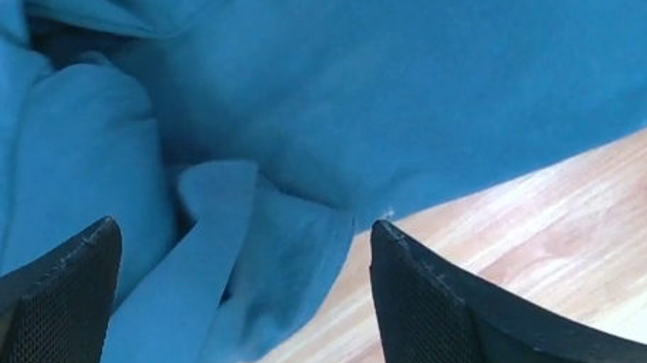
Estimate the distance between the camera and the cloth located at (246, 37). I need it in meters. 0.259 m
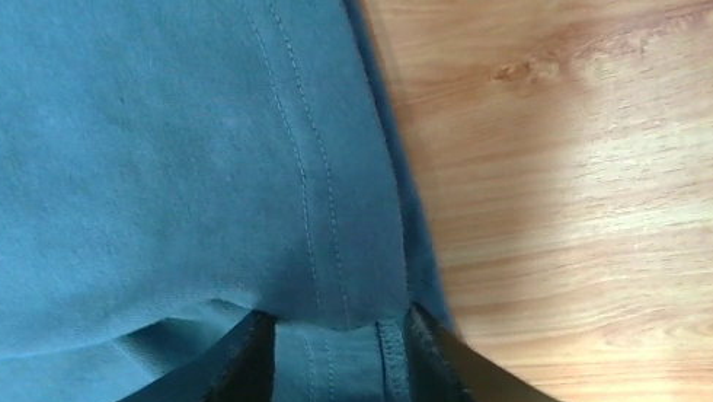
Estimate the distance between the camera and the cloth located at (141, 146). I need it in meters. 0.138 m
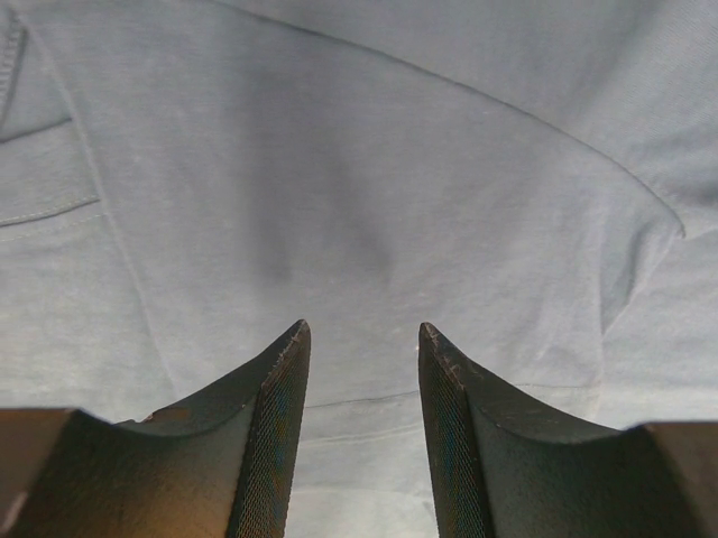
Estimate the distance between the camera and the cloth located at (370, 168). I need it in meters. 0.152 m
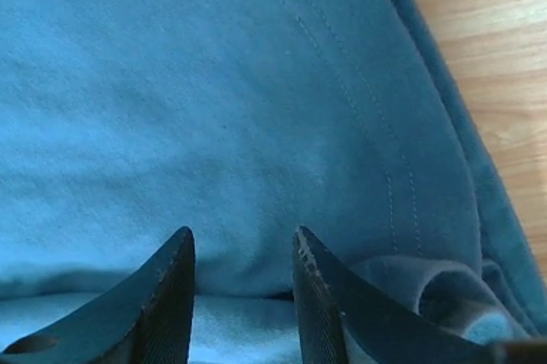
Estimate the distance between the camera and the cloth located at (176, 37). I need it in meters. 0.141 m
